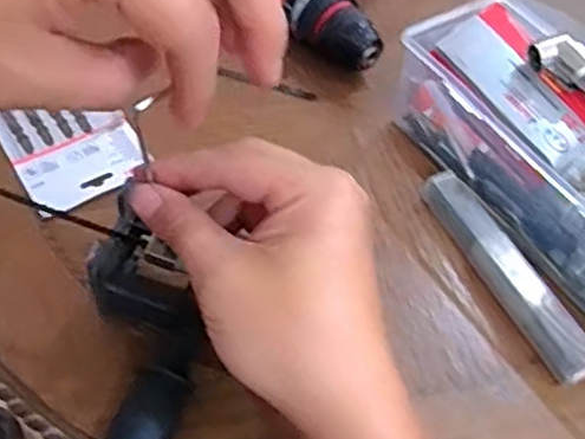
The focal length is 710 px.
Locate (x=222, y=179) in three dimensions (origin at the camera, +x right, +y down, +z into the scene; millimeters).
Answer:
(-29, -17, 292)

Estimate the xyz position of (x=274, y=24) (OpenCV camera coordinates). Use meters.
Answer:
(-0.006, -0.071, 0.256)

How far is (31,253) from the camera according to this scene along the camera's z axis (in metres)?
0.420

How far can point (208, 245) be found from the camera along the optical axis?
0.287 m

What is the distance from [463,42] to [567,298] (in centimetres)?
17.9

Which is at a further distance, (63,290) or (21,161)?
(21,161)

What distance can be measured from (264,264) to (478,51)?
267 millimetres

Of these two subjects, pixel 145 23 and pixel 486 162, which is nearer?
pixel 145 23

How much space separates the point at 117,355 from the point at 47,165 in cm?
14.7

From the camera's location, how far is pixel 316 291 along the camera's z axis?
10.52 inches

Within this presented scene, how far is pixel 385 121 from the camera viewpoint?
508mm

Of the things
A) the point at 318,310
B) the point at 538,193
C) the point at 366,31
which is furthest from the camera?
the point at 366,31

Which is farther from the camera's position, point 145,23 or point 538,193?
point 538,193

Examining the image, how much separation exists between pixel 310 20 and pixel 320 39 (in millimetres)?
17

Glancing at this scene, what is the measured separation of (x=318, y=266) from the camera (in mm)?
269

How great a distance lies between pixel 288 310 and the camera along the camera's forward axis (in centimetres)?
26.6

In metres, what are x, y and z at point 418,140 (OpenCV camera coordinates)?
(0.089, -0.056, 0.496)

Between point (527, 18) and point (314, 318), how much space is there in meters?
0.306

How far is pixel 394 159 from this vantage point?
1.604 feet

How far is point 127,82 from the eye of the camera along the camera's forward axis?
243 mm

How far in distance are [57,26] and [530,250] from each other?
32.3 cm

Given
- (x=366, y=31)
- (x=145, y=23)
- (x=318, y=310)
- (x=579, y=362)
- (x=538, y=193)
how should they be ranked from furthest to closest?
(x=366, y=31) → (x=538, y=193) → (x=579, y=362) → (x=318, y=310) → (x=145, y=23)

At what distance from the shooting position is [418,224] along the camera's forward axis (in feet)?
1.492
